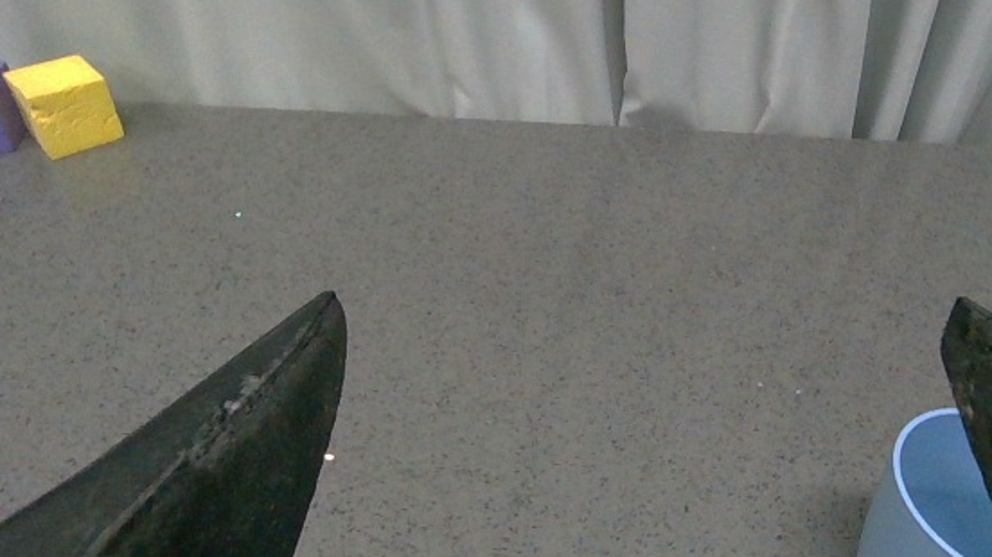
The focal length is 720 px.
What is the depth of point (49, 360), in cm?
42.3
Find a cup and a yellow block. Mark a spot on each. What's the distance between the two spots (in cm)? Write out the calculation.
Cup: at (933, 538), depth ~ 25.4 cm
Yellow block: at (63, 105), depth ~ 59.6 cm
Gap across the image ~ 58.9 cm
Depth gap = 59.6 - 25.4 = 34.2 cm
Total distance = sqrt(gap across the image**2 + depth gap**2) = sqrt(58.9**2 + 34.2**2) = 68.1 cm
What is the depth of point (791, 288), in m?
0.51
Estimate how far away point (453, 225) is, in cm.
55.8
